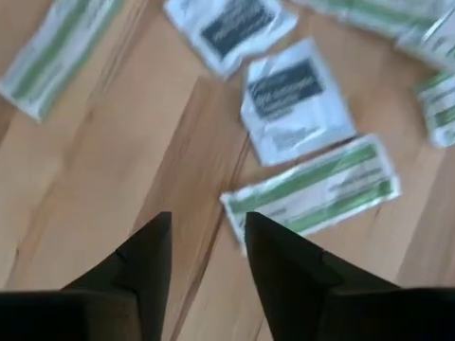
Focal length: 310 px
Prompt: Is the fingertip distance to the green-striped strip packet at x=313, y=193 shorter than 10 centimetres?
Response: yes

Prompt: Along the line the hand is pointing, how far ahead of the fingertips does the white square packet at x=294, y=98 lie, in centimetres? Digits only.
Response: 6.7

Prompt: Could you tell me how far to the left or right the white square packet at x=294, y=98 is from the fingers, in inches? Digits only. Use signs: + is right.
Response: +1.8

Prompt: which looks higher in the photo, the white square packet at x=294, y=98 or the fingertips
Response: the white square packet at x=294, y=98

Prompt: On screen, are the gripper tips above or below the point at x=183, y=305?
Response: above

